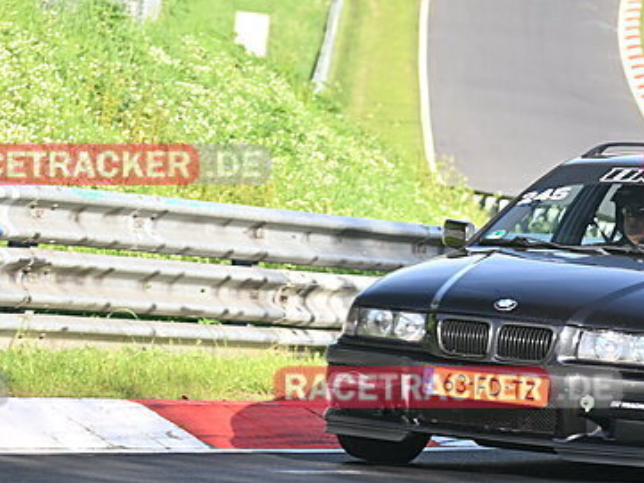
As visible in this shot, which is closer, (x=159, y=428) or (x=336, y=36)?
(x=159, y=428)

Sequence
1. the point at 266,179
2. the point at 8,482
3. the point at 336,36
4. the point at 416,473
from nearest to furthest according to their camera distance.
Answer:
the point at 8,482 → the point at 416,473 → the point at 266,179 → the point at 336,36

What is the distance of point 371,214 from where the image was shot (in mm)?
18975

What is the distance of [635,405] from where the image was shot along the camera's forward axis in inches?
369

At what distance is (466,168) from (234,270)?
26912 millimetres

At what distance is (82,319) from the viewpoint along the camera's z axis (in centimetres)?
1171

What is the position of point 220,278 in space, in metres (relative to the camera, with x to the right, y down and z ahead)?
(-0.60, 0.22, 12.52)

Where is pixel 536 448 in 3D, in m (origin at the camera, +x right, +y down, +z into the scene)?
(0.96, 0.93, 9.42)

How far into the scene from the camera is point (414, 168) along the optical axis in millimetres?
27403

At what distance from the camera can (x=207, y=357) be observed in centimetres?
1204

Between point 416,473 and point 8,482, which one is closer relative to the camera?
point 8,482

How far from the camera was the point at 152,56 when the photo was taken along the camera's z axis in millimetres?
18650

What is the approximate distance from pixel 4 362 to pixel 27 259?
679 millimetres

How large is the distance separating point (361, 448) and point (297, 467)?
0.71 metres

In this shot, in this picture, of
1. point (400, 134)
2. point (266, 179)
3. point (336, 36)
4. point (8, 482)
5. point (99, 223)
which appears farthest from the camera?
point (336, 36)

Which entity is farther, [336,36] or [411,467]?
[336,36]

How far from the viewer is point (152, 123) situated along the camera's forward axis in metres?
17.0

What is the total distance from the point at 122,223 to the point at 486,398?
3262mm

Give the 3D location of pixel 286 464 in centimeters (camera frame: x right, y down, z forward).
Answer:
(-16, 102, 966)

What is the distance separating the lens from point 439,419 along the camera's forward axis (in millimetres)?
9617

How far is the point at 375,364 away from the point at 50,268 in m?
2.43

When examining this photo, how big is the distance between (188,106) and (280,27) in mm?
30108

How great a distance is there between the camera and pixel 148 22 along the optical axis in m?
19.6
